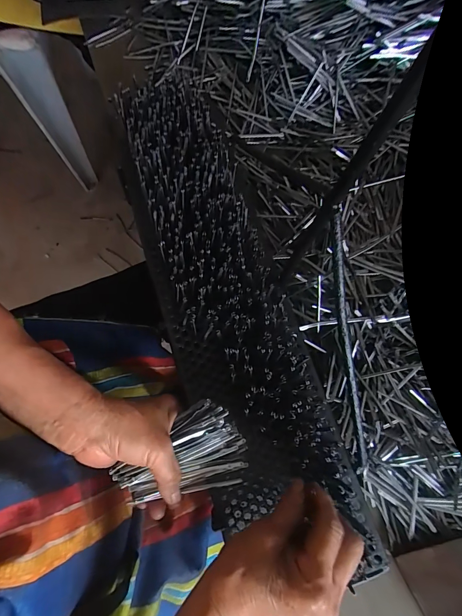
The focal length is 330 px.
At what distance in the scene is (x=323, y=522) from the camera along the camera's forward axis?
9.54 inches

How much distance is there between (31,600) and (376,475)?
14.47 inches

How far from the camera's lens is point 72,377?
10.36 inches

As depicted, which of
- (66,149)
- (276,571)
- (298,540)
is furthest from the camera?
(66,149)

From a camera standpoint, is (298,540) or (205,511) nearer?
(298,540)

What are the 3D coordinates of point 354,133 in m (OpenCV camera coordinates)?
(0.191, -0.270, 0.555)

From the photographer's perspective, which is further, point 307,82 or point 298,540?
point 307,82

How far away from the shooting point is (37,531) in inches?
8.31

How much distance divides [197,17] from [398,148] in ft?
1.328

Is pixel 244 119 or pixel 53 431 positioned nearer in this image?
pixel 53 431

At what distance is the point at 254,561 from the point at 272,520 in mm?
32

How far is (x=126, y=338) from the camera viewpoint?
0.480 m

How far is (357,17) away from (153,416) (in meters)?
0.649

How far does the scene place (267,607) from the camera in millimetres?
220

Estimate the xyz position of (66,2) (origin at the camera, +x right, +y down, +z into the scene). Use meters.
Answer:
(-0.270, -0.493, 0.560)

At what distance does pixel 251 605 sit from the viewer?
223 millimetres

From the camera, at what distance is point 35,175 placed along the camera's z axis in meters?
1.182

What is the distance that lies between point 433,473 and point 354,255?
269mm

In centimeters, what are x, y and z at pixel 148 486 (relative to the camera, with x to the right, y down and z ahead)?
(-7.5, 16.1, 28.4)

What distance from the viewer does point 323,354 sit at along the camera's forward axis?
0.425m

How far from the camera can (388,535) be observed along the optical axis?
1.286 feet

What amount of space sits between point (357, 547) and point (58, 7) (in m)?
0.829

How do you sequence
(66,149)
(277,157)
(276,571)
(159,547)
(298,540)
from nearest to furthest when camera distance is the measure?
(276,571), (298,540), (159,547), (277,157), (66,149)
